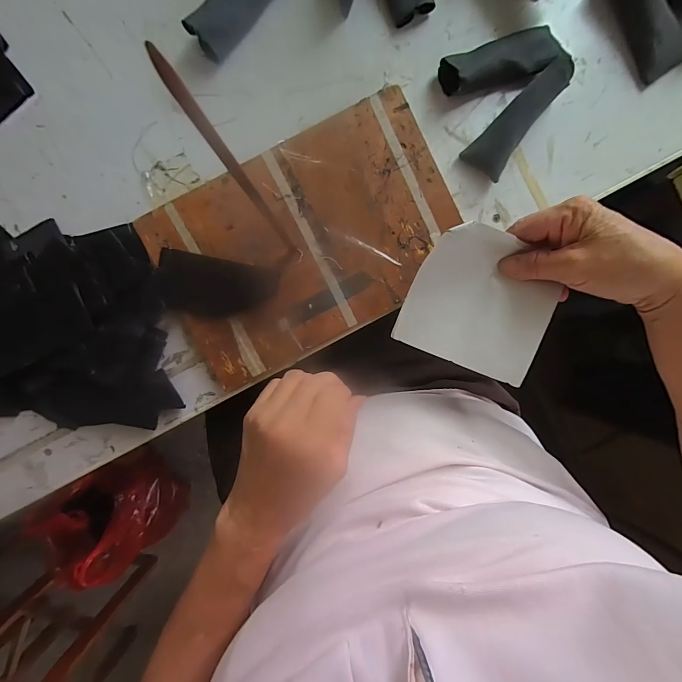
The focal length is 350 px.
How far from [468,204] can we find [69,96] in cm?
38.9

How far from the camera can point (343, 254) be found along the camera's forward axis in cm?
32.3

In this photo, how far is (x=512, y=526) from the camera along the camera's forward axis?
19.9 cm

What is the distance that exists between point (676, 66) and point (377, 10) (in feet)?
0.926

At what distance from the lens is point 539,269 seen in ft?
0.853

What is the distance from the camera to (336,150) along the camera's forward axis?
31.7 centimetres

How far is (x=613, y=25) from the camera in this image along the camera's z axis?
1.060 feet

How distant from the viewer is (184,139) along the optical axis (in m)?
0.327

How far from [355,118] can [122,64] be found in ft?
0.727

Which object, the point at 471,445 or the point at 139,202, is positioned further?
the point at 139,202

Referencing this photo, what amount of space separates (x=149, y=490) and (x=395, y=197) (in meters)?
1.062

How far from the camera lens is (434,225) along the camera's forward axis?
32.3 centimetres

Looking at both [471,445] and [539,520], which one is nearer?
[539,520]

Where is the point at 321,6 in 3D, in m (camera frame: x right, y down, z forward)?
(-0.018, -0.303, 0.315)

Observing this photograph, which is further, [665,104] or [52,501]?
[52,501]

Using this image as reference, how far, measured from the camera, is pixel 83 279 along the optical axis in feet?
1.031

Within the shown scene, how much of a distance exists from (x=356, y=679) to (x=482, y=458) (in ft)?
0.595

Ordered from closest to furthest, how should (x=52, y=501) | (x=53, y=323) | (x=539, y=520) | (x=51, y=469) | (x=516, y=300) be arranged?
(x=539, y=520)
(x=516, y=300)
(x=53, y=323)
(x=51, y=469)
(x=52, y=501)

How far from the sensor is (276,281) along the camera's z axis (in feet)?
1.066

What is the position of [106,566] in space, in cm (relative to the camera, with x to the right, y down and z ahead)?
(-59.3, 57.1, 88.1)

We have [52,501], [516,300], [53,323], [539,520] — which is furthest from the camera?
[52,501]

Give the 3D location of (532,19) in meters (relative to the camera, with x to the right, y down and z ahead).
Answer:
(0.178, -0.299, 0.323)

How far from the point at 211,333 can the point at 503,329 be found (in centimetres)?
25.8
